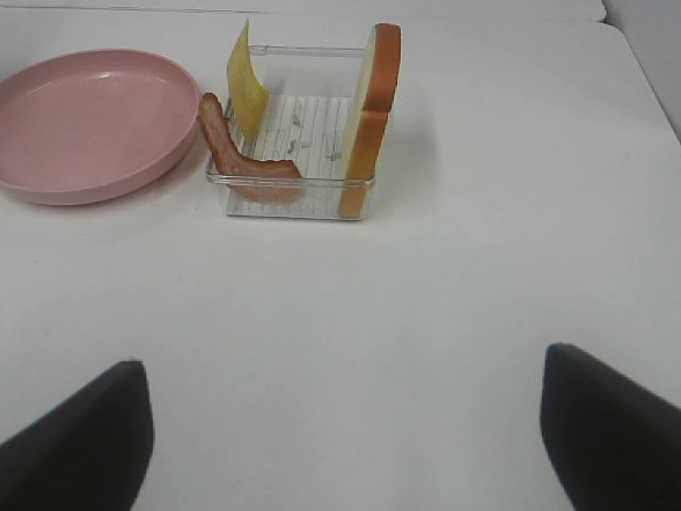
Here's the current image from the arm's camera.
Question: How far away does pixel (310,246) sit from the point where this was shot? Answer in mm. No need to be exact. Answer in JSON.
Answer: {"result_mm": 460}

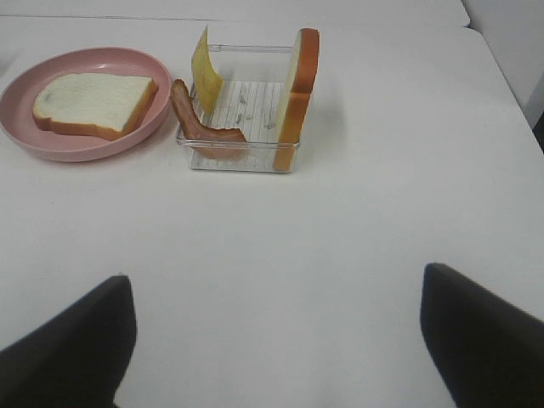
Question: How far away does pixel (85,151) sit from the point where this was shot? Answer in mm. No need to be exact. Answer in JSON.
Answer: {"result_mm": 466}

